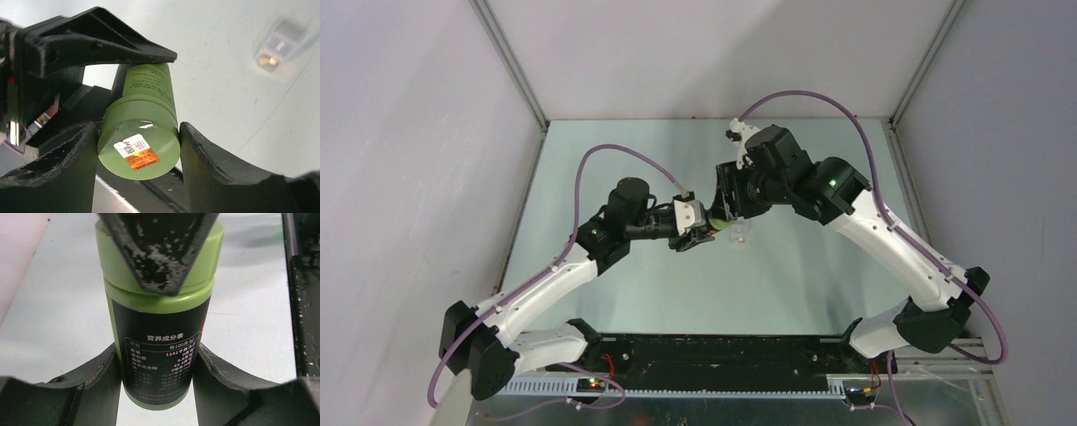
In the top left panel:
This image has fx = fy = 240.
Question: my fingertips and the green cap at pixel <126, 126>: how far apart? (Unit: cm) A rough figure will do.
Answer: I estimate 2 centimeters.

